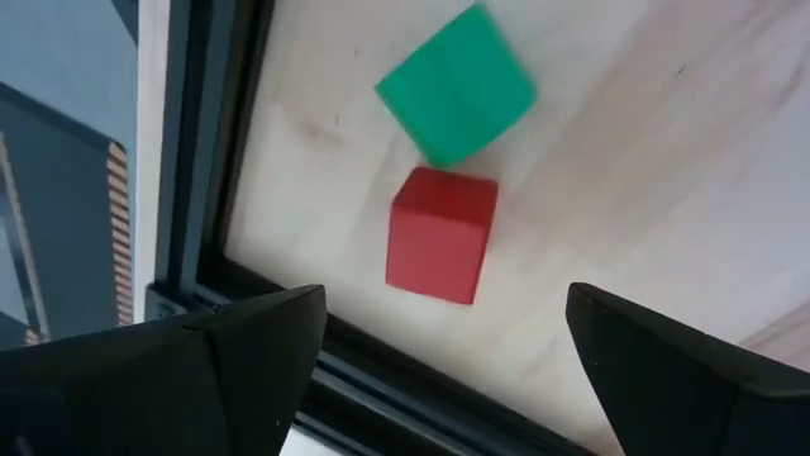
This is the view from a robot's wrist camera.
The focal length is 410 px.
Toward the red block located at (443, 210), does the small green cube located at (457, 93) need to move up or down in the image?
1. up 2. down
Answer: 2. down
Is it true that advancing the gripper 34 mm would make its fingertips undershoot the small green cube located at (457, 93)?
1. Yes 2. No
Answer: 2. No
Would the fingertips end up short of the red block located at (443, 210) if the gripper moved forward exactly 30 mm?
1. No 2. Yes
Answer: 1. No
